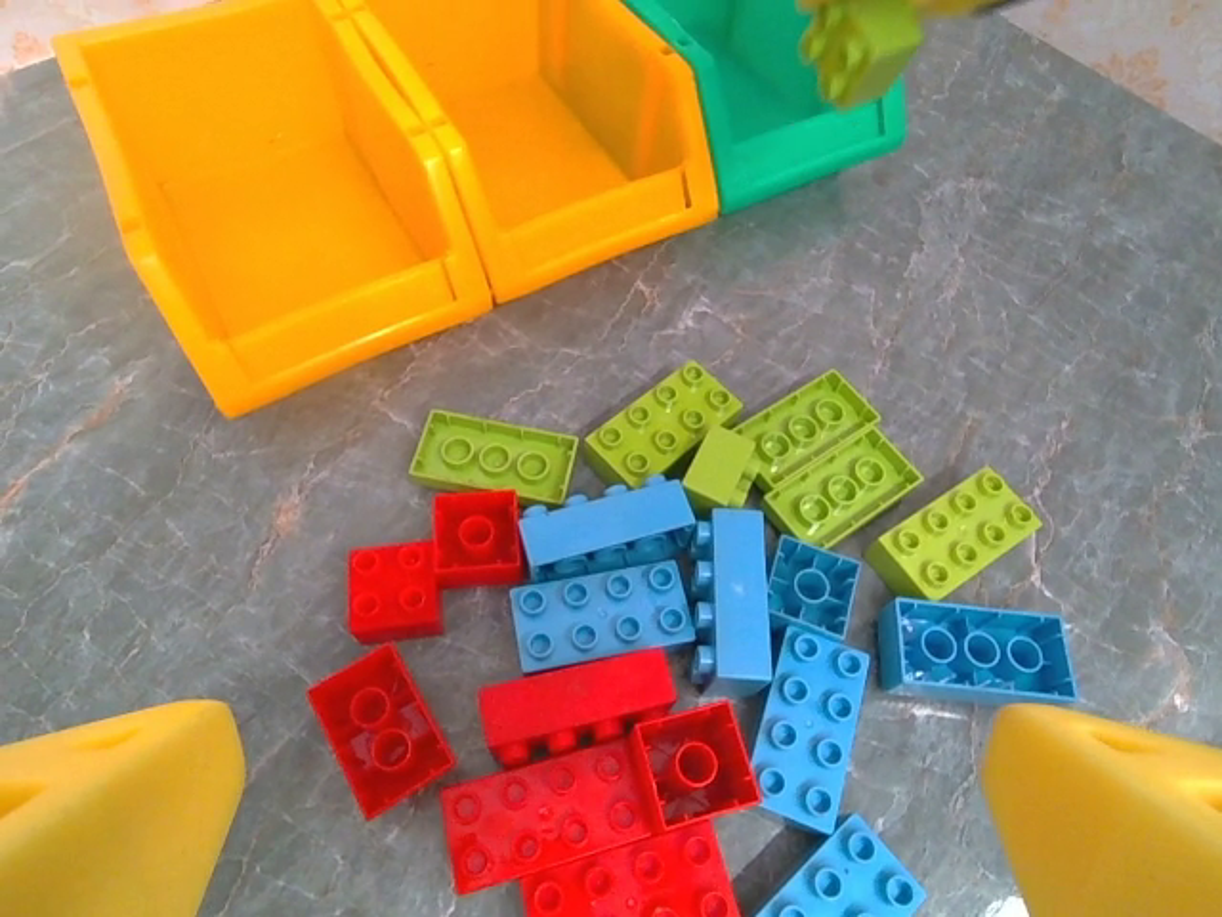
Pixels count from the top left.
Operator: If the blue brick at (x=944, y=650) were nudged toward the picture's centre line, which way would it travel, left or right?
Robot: left
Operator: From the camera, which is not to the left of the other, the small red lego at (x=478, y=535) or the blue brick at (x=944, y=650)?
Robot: the blue brick
